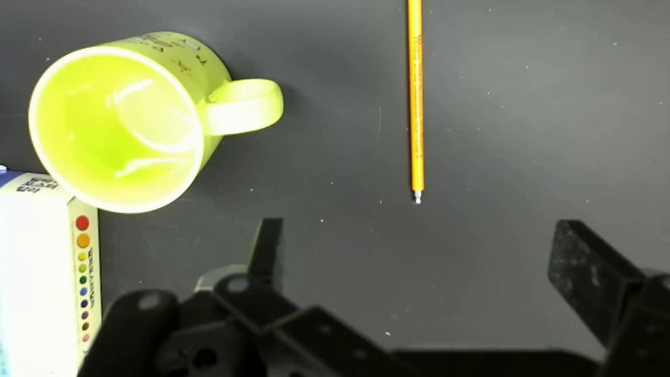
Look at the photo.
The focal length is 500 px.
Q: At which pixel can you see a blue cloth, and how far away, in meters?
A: This photo doesn't show any blue cloth.
Q: How far into the scene is the orange stick, counting from the camera (meters)?
A: 0.332 metres.
Q: Give an estimate of the distance between point 637,126 and point 563,279. Use meters.
A: Estimated: 0.248 metres.
Q: depth from camera for point 508,128
Use meters.
A: The camera is 0.347 metres from point 508,128.
